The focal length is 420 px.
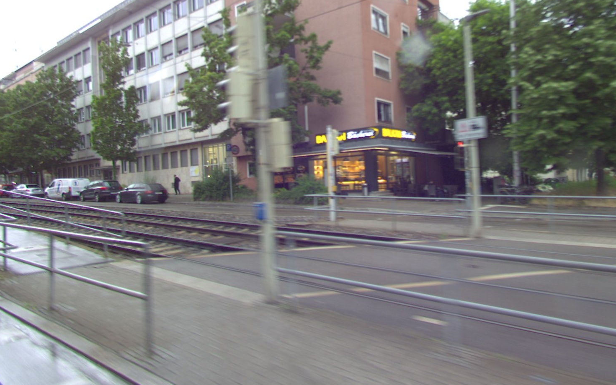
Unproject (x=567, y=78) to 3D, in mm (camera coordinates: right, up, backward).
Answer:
(11759, 5002, -18450)

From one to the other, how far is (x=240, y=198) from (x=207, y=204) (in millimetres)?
2672

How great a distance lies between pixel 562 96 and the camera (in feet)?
57.4

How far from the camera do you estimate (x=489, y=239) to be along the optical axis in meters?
9.58

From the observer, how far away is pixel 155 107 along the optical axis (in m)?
38.2

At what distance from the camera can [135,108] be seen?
36.9 m

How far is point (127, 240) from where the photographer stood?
40.3 feet

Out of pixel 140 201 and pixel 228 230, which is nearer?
pixel 228 230

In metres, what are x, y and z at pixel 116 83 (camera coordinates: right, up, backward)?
(-16.69, 9.20, -36.46)

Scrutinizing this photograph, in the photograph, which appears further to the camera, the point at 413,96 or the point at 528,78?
the point at 413,96

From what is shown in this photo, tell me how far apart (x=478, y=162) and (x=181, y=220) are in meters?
20.1

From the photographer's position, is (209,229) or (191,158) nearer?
(209,229)

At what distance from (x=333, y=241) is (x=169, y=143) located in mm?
29327

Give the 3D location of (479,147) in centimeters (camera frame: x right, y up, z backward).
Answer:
(1222, 310, -2937)

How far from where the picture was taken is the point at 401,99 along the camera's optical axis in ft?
90.8

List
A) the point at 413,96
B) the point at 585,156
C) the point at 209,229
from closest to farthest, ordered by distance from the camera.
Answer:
the point at 209,229, the point at 585,156, the point at 413,96

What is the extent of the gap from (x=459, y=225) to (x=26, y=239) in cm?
1139

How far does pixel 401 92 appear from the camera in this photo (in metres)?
27.7

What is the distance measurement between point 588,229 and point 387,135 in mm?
12993

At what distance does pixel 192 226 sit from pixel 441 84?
62.3ft

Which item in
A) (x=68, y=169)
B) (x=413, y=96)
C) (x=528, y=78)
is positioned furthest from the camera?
(x=68, y=169)

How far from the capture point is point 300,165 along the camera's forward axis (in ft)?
91.6

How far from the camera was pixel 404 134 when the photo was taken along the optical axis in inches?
970
